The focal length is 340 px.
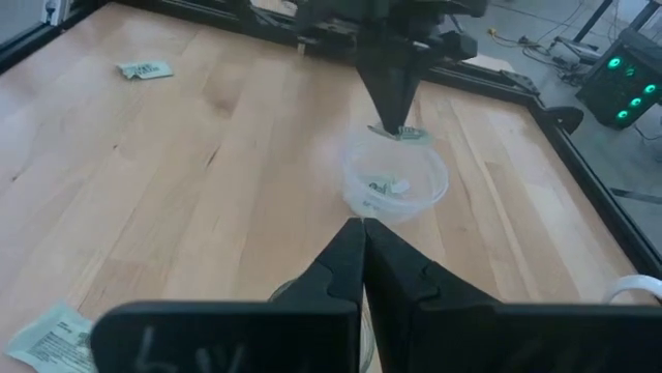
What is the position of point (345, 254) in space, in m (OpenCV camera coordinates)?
(0.004, 0.017, 0.080)

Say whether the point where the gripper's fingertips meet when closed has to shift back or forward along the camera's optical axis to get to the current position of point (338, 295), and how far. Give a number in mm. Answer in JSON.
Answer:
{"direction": "back", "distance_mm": 48}

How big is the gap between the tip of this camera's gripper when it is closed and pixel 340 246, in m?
0.025

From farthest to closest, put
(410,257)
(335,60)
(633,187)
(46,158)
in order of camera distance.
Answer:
(633,187) → (335,60) → (46,158) → (410,257)

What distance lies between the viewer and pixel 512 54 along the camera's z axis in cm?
343.7

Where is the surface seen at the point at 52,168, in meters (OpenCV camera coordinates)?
(-0.237, -0.014, 0.284)

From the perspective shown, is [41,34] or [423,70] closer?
[423,70]

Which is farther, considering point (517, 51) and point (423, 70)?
point (517, 51)

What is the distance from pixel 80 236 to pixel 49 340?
0.076 metres

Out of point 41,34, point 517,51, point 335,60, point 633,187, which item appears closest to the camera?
point 41,34

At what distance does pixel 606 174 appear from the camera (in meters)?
2.272

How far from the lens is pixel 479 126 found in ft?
1.689

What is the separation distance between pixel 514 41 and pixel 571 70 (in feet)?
2.084

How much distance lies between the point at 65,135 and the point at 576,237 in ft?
1.820

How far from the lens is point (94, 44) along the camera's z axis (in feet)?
1.375

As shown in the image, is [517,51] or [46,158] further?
[517,51]

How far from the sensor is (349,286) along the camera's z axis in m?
0.065

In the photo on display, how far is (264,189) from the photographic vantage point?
1.070 ft

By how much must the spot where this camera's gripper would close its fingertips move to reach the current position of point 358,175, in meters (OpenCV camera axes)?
(0.019, -0.028, 0.250)

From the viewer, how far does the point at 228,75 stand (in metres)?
0.443

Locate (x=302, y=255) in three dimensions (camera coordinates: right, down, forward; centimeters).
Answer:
(-2.4, 6.0, 28.7)

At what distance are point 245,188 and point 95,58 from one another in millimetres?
266

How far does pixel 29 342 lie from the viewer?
0.197m

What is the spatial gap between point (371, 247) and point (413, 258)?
15 mm

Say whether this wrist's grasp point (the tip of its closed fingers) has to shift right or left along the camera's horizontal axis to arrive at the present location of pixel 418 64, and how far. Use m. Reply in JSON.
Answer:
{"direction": "right", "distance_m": 0.068}

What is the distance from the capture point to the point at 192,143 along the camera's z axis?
0.344 m

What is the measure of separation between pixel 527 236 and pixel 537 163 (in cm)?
16.5
